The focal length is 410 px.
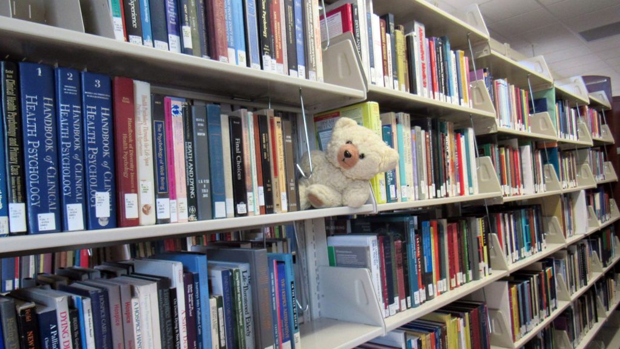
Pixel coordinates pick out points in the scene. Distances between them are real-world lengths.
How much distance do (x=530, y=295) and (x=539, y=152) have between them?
0.98 metres

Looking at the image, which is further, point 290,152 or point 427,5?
point 427,5

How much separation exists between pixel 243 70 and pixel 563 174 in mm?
2911

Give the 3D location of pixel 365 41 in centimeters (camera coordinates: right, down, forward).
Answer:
(18, -43, 131)

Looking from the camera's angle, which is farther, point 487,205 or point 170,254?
point 487,205

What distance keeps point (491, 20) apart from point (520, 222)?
205cm

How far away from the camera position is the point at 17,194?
630 mm

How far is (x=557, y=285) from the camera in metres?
2.65

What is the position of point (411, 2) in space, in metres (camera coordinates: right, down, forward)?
(0.38, -0.65, 1.55)

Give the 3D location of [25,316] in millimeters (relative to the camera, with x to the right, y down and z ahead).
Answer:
(-452, 225, 647)

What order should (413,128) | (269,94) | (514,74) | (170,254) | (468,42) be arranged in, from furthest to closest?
(514,74) > (468,42) > (413,128) > (269,94) > (170,254)

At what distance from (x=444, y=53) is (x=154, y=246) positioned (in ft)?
4.46

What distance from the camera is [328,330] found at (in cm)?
122

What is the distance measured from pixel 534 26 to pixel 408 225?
3.27 metres

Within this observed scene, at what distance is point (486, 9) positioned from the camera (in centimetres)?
327

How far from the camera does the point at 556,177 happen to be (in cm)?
264

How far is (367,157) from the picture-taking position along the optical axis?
114cm

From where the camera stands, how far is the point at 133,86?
77 centimetres

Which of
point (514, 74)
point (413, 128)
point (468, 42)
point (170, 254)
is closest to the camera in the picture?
point (170, 254)

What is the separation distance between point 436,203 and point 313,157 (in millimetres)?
543

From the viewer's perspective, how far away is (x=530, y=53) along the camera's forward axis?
4465 millimetres

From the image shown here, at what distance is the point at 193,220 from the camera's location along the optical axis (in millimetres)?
845

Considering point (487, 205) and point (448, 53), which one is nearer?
point (448, 53)
